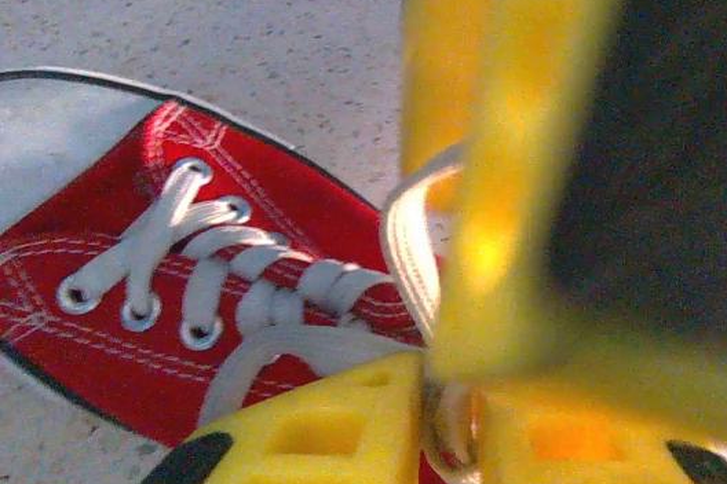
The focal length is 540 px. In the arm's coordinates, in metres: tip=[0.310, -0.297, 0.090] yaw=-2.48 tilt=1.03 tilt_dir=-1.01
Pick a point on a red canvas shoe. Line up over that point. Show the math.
Red canvas shoe: at (97, 286)
Where the gripper would land: (407, 438)
Error right in the picture ≈ -0.078 m
Error up in the picture ≈ 0.025 m
Picture right, in the arm's axes = (cos(yaw), sin(yaw)) = (cos(-2.48), sin(-2.48)) = (-0.789, -0.614)
Picture up, in the arm's axes = (-sin(yaw), cos(yaw)) = (0.614, -0.789)
Move = error right * picture right + error up * picture up = -0.078 * (-0.789, -0.614) + 0.025 * (0.614, -0.789) = (0.077, 0.028) m
Target = tip + move = (0.310, -0.297) + (0.077, 0.028) = (0.387, -0.269) m
Length of the move = sqrt(0.077^2 + 0.028^2) = 0.082 m
Lined up already (within 0.02 m)? 0.082 >= 0.02, so no
